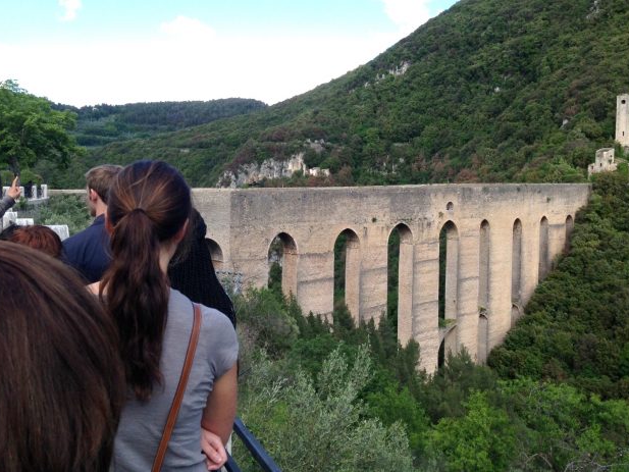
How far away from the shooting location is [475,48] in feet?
195

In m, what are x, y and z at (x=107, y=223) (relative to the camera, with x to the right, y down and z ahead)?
(-0.62, -0.04, 1.92)

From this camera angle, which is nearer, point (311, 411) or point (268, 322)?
point (311, 411)

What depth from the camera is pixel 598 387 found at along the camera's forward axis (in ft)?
64.0

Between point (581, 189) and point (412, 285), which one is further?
point (581, 189)

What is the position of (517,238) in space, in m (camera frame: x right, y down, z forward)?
(7.71, 0.08, 24.46)

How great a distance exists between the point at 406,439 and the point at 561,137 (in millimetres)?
31791

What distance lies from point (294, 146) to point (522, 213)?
26.4 m

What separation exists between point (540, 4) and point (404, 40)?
52.5 feet

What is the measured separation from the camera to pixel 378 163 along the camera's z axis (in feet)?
156

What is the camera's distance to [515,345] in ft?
77.0

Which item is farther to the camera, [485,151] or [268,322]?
[485,151]

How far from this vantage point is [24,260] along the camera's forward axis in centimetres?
112

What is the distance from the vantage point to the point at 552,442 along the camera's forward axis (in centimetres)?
1455

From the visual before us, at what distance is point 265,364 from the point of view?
998cm

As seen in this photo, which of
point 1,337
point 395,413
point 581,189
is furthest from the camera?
point 581,189

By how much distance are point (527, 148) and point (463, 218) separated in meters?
18.8

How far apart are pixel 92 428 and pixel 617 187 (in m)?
30.4

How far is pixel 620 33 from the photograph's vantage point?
45.6 metres

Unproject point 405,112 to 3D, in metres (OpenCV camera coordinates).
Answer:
(7.50, -10.19, 53.09)

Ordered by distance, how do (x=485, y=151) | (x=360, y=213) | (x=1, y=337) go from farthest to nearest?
(x=485, y=151) > (x=360, y=213) > (x=1, y=337)

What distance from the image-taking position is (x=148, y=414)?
5.38 ft

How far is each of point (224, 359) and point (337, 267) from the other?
87.0 ft
